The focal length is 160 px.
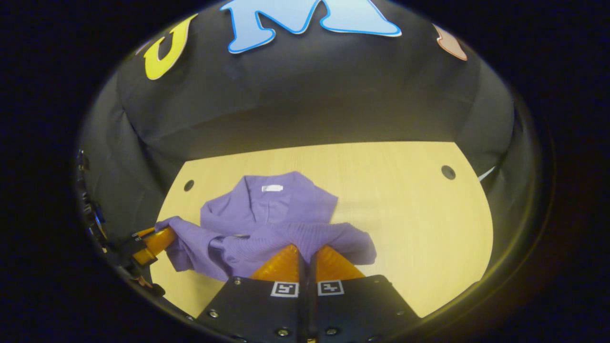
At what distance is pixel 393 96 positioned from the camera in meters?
0.281

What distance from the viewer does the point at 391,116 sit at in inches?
13.25

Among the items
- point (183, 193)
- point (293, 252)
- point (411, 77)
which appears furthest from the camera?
point (183, 193)

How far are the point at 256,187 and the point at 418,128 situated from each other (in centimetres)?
51.5

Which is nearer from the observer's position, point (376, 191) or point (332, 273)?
point (332, 273)

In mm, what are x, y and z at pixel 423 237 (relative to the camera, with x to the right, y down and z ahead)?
(247, 148, 226)

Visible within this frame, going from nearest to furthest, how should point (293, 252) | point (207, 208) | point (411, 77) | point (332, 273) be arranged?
point (332, 273) < point (293, 252) < point (411, 77) < point (207, 208)

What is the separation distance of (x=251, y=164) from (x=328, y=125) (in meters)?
0.279

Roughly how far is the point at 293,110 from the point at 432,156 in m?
0.447

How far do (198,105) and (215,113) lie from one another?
0.076 meters

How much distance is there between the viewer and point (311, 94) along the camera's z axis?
0.314 meters

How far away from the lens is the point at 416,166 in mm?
354

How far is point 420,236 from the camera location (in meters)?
0.231

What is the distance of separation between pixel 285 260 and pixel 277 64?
38.4cm

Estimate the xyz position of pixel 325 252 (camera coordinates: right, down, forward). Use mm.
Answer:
(17, 75, 116)

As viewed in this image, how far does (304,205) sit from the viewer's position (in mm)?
323

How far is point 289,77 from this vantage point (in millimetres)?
278

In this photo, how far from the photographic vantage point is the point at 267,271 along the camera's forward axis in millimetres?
83

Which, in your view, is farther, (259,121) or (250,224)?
(259,121)

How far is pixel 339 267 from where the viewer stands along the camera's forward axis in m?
0.090

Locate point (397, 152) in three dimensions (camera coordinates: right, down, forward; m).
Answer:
(0.275, -0.077, 0.396)

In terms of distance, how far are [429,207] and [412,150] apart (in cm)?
21.7

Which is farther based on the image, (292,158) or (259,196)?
(292,158)
